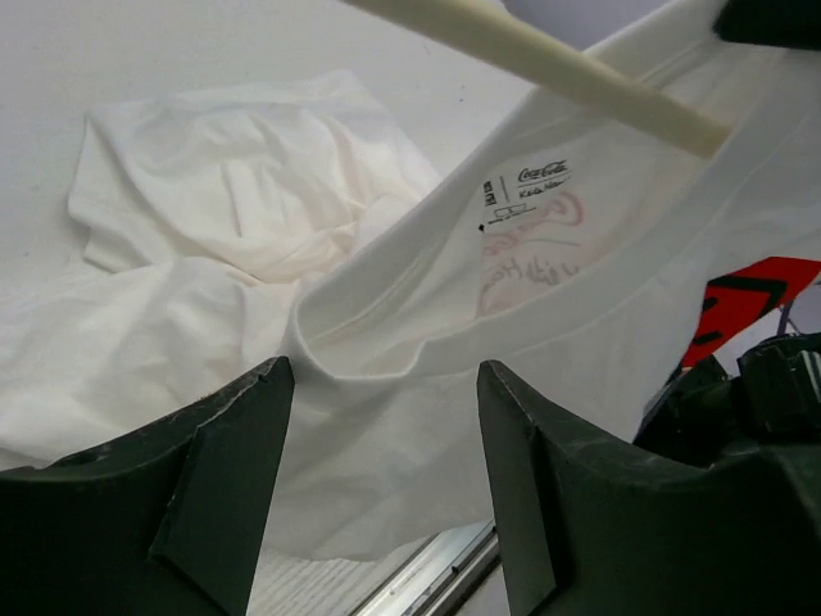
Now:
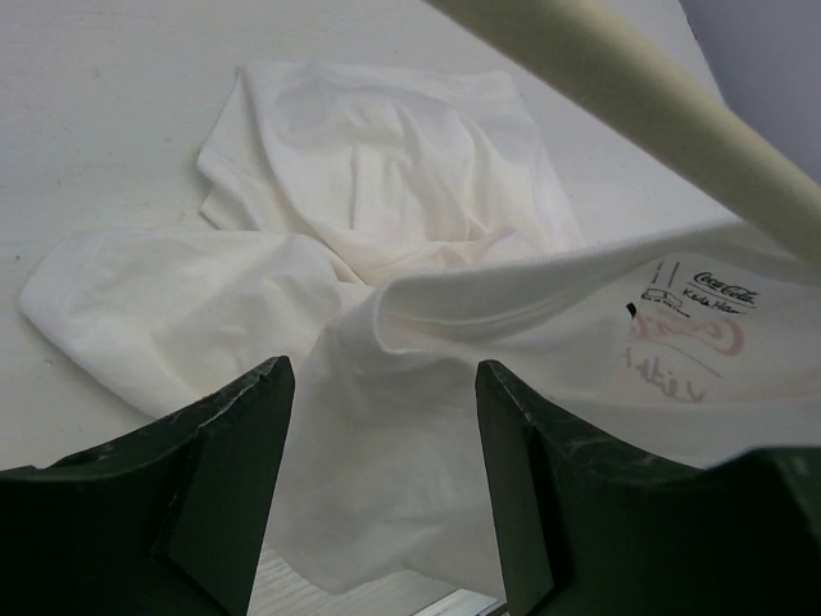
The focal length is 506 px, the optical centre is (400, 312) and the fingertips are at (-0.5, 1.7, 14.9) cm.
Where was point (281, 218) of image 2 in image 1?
[168, 245]
